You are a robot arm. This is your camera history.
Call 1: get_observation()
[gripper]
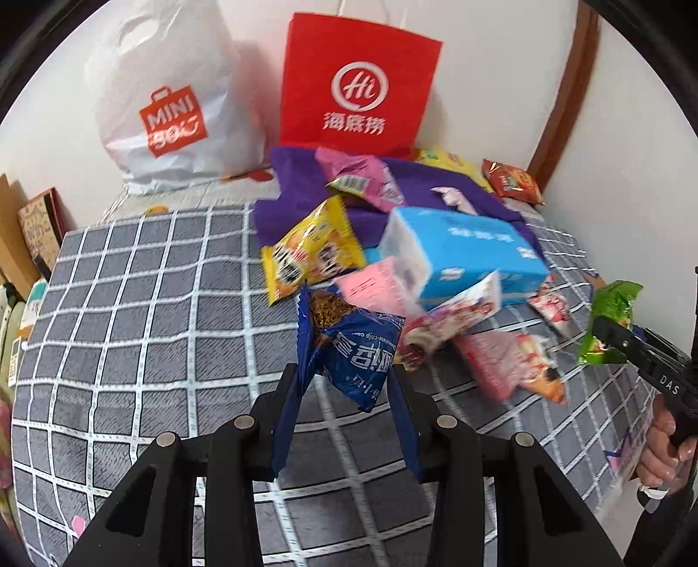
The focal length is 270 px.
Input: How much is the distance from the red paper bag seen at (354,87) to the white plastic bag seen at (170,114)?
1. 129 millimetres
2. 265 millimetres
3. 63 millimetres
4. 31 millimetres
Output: 2.
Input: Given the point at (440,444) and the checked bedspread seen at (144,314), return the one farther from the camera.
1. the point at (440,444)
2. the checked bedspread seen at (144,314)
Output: 2.
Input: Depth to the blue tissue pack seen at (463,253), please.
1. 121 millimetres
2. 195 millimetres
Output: 2.
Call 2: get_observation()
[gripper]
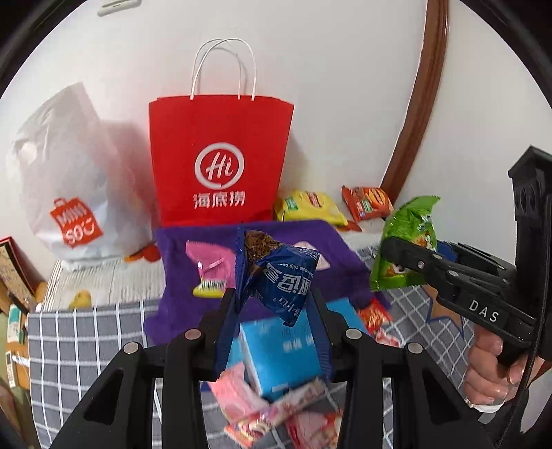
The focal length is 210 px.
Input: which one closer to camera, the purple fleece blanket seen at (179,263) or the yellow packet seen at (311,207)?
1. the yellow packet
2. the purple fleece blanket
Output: 2.
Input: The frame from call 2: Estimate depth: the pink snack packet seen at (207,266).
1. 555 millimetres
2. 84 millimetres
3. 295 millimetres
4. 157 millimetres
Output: 3.
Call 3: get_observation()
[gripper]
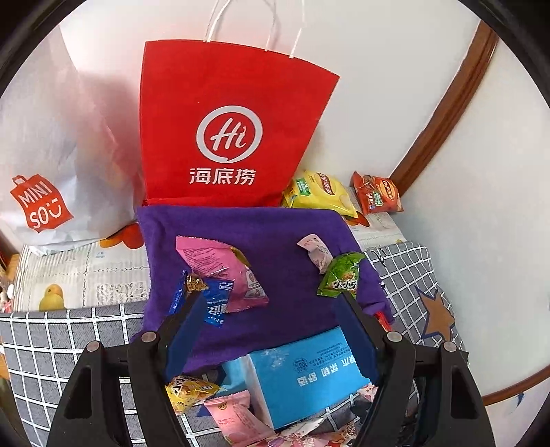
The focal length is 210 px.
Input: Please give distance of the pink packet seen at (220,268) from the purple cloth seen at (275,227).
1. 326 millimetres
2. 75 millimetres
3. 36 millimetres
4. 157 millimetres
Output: 4.
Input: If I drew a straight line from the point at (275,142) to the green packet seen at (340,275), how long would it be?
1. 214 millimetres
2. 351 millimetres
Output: 1.
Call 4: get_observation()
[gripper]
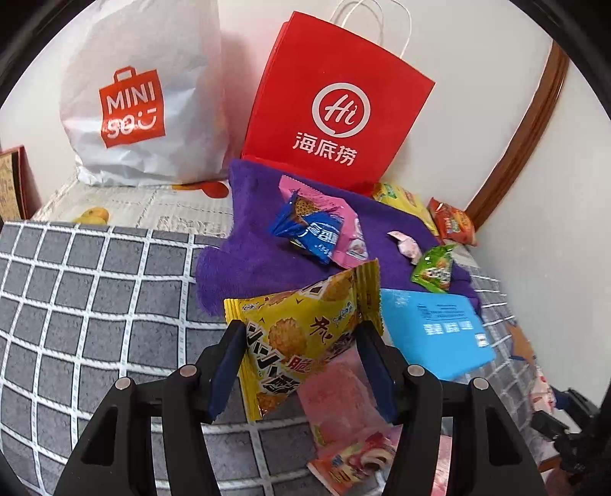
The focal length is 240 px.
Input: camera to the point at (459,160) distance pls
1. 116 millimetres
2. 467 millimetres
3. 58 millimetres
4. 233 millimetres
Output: 2.
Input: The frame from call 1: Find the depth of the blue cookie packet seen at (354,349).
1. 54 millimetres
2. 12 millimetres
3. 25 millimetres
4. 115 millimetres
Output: 4.
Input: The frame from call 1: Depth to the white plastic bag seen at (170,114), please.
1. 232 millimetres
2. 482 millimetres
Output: 1.
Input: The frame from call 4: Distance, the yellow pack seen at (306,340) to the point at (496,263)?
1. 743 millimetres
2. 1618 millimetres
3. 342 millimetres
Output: 1.
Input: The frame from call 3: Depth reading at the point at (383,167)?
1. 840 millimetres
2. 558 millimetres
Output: 2.
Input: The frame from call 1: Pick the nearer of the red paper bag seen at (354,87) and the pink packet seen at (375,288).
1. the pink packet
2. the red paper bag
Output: 1.
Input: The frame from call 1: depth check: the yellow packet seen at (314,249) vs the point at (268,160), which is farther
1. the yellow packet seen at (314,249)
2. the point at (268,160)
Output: 2.
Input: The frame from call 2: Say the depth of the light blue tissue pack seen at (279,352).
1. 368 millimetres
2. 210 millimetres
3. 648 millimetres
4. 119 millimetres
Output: 2.
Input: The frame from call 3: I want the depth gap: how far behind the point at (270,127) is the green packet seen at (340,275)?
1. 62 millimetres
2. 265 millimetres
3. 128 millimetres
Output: 1.
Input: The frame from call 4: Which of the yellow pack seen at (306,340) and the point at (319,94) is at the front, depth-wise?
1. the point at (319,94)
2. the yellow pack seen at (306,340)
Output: 2.
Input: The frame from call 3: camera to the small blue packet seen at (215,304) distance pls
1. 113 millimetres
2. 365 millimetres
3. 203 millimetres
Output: 3.
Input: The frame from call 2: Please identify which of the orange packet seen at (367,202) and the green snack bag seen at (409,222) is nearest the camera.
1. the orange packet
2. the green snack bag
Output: 2.
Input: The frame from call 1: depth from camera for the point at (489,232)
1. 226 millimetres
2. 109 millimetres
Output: 1.
